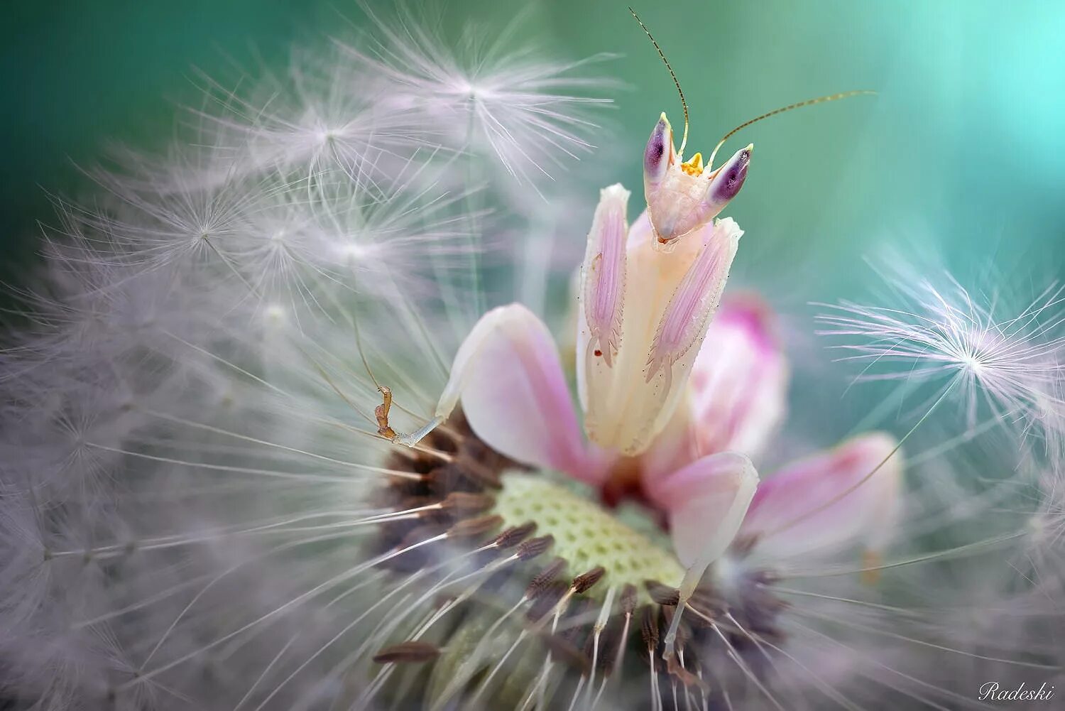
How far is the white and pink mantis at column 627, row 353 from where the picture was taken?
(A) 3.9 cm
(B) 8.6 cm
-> B
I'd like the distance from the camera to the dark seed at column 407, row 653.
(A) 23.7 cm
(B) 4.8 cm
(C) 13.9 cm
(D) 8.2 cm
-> D
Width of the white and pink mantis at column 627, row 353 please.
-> 2.4 cm
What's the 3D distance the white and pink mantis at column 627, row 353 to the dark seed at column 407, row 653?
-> 2.0 cm
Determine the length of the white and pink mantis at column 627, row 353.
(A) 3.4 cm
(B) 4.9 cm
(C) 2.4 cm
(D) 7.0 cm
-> A
